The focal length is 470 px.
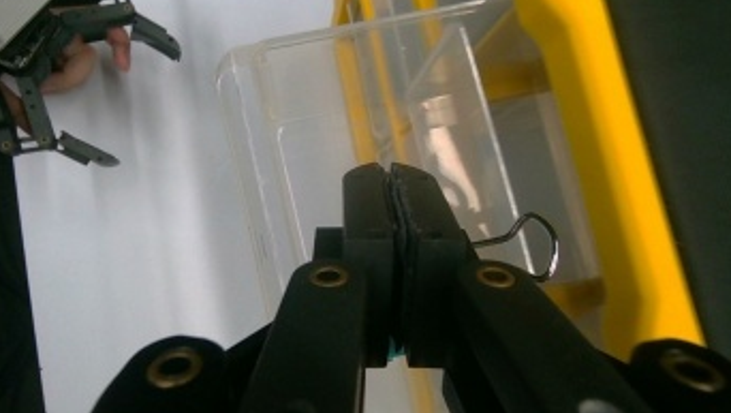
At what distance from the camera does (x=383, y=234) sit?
0.285 feet

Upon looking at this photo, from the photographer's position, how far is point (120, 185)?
400 millimetres

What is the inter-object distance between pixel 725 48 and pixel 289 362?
0.158 metres

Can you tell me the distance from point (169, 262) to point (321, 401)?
388 mm

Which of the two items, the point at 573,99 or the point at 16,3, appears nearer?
the point at 573,99

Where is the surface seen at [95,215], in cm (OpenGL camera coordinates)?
(-23.5, -0.7, -39.3)

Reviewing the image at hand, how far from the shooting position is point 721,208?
0.440 feet

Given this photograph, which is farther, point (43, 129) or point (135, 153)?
point (135, 153)

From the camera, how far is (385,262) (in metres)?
0.085

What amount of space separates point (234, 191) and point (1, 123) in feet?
0.585

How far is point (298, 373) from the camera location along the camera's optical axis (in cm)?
5.6

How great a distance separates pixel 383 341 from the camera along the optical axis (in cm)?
8.8

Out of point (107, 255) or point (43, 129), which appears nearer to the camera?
point (43, 129)

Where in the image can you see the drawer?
(302, 129)

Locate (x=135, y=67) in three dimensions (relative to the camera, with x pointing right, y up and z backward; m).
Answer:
(-0.210, 0.127, -0.411)

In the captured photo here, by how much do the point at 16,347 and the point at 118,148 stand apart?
0.723 feet

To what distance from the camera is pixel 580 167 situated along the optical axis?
0.147 m

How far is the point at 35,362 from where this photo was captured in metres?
0.436
